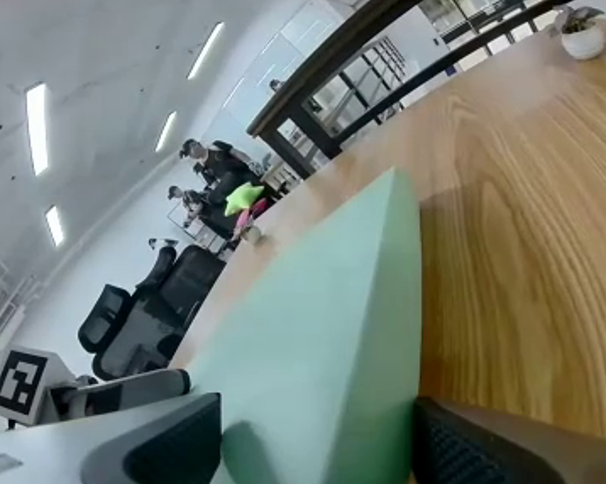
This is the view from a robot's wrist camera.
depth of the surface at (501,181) 20.3 cm
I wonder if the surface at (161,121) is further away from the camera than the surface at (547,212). yep
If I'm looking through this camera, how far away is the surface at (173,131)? 568.0 cm
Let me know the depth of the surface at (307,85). 71.5 cm
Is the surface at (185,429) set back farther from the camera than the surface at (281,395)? nope
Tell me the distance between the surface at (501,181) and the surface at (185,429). 28.9 cm
